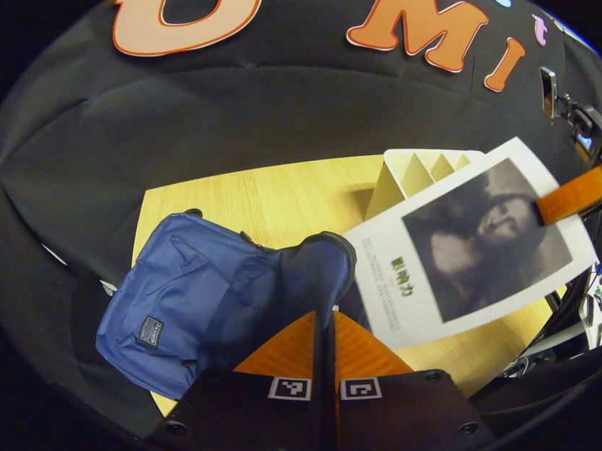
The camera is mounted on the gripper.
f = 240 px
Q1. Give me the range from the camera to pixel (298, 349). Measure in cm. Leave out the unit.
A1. 9.5

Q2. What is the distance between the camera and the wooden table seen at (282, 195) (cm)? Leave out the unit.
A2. 58.6

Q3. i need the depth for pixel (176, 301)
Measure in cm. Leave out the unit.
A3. 29.6

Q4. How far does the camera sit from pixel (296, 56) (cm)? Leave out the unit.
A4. 34.4

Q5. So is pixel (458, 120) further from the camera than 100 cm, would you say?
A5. no

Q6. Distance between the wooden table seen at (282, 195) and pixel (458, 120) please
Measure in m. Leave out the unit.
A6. 0.712

